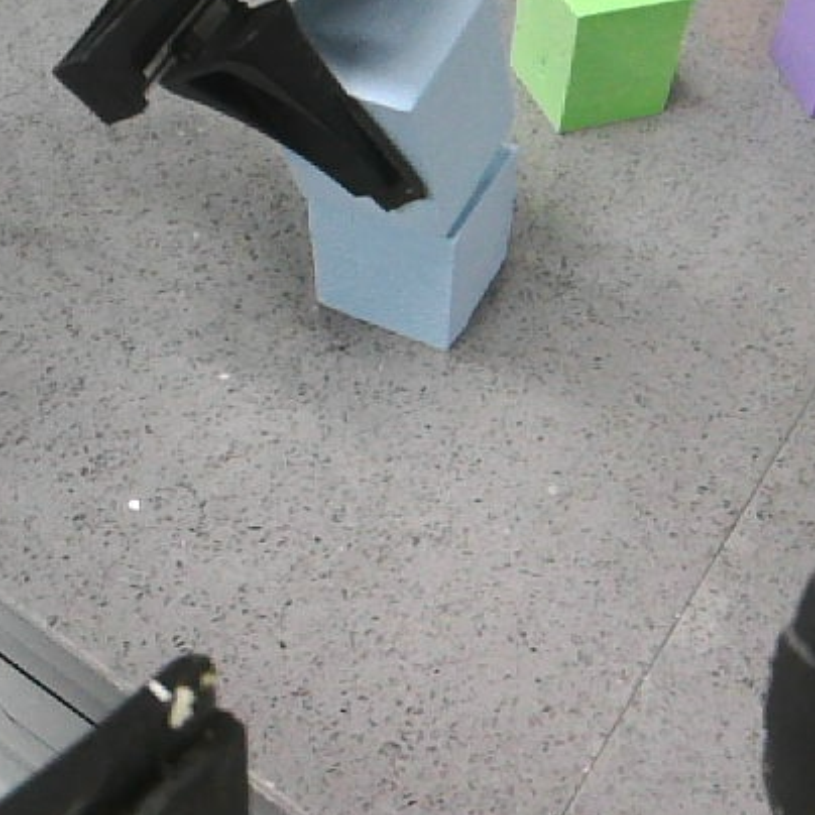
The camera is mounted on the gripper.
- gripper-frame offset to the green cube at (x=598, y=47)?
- Move 4.9 cm to the right, 8.2 cm up and 39.4 cm forward.
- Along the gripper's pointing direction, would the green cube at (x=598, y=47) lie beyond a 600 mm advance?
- No.
